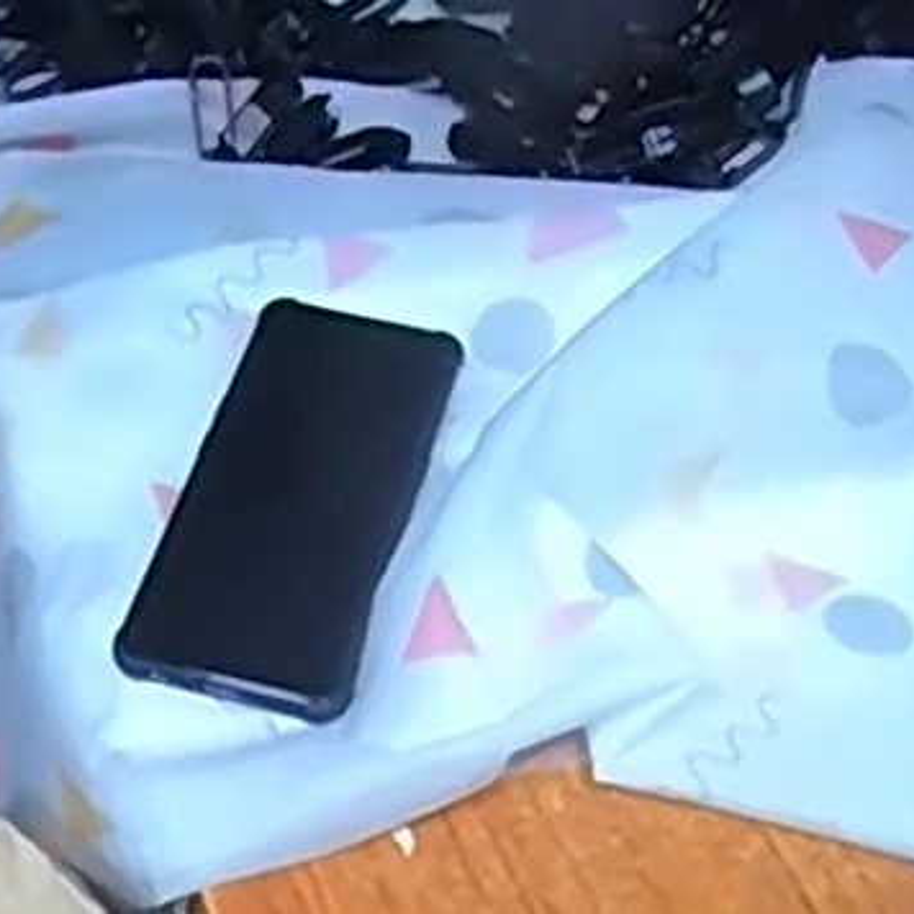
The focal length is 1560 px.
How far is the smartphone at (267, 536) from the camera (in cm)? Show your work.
Edges: (349, 313), (224, 699)
Physical span across the line of sight ≈ 13.7 cm
Span in the image = √((349 − 224)² + (699 − 313)²) = 406 px
Depth = focal length × physical span ÷ span in the image = 1560 × 13.7 ÷ 406 = 52.6 cm
